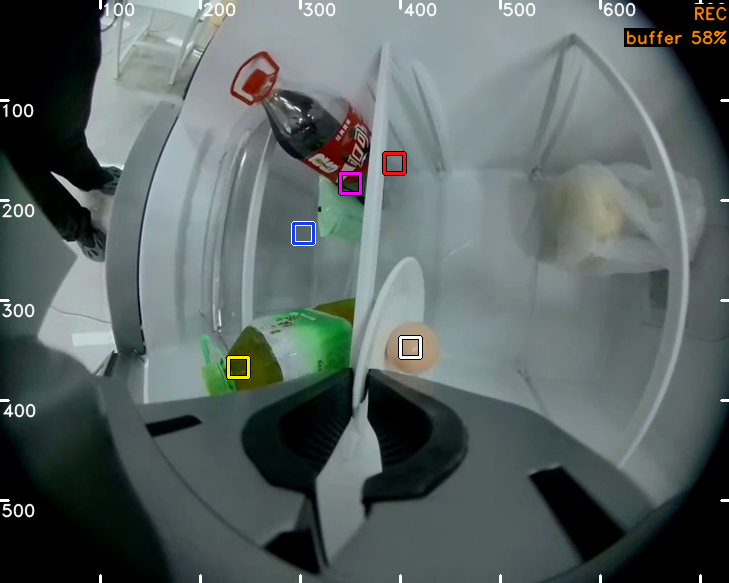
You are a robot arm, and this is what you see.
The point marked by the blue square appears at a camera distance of 16 in.
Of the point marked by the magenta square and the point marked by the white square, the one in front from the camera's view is the point marked by the white square.
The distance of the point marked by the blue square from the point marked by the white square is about 15 in.
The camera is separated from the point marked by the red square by 12 in.
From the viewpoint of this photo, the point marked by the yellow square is 5 in away.
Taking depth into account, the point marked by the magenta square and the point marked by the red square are 5 in apart.
